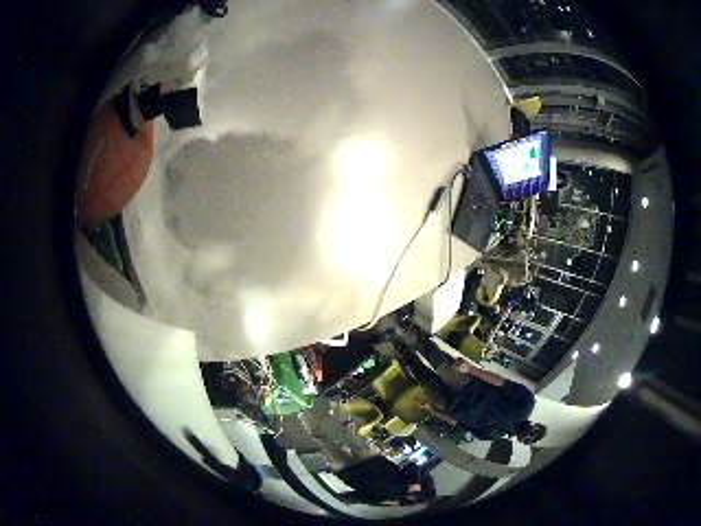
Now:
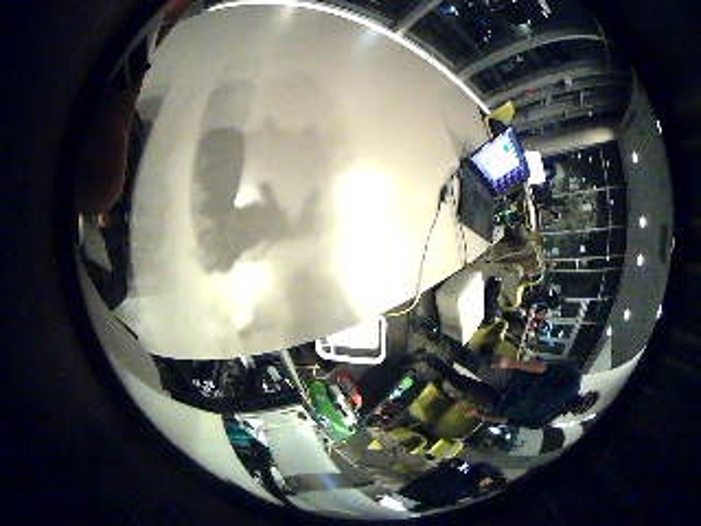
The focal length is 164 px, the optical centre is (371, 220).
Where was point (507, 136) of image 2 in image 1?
[538, 142]
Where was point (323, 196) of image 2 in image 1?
[238, 205]
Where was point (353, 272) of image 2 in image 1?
[286, 303]
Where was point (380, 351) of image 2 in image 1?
[343, 337]
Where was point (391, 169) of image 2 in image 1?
[361, 159]
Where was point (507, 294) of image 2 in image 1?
[486, 289]
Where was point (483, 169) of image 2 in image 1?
[496, 169]
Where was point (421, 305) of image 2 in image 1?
hidden
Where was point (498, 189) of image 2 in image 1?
[507, 194]
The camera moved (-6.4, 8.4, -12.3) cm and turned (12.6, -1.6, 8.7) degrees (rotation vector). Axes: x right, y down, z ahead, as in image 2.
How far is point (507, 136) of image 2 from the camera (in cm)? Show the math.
In image 1: (538, 142)
Lens distortion: too large to triangulate
Depth by eye ≈ 44.1 cm
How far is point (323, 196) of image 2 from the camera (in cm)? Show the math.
In image 1: (238, 205)
Lens distortion: too large to triangulate
Depth by eye ≈ 28.4 cm
